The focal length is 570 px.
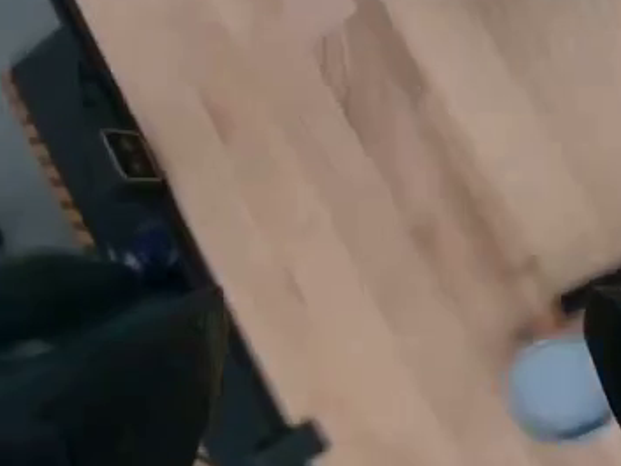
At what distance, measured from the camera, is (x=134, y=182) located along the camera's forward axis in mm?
424

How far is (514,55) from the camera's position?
0.371 meters

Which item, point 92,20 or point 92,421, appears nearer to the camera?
point 92,421

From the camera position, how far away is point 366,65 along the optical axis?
1.321 ft

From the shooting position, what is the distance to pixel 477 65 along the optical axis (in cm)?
37.9

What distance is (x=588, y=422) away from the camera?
0.347 m

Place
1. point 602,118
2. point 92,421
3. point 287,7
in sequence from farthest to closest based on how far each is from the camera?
point 287,7 > point 602,118 > point 92,421

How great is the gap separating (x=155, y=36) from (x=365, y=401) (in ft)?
1.057

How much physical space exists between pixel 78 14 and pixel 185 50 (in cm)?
10.5

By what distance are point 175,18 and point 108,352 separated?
41.8 centimetres

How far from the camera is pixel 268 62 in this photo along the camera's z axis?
425 millimetres

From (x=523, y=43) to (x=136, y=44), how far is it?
0.296 m

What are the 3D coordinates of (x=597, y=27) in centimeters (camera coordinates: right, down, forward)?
(18.9, -13.5, 35.4)

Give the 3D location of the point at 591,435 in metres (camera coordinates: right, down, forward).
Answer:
(0.184, 0.132, 0.362)

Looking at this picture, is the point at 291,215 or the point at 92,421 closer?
the point at 92,421

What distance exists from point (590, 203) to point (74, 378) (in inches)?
14.21

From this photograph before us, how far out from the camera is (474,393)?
0.390 metres

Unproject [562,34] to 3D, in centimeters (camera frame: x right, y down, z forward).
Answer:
(16.8, -13.2, 36.1)

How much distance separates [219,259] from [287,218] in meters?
0.063

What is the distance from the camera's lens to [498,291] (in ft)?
1.252

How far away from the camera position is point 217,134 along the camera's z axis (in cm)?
44.1

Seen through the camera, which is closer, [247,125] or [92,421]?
[92,421]

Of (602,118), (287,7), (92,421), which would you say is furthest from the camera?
(287,7)
